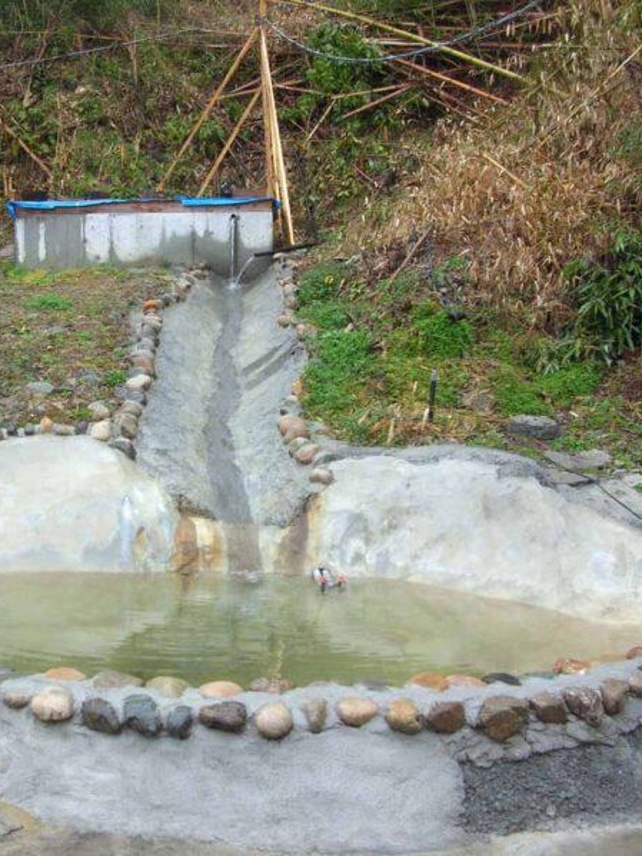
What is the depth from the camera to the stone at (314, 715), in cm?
387.4
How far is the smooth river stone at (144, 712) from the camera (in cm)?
387.4
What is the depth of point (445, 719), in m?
4.45
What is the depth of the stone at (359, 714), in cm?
390.2
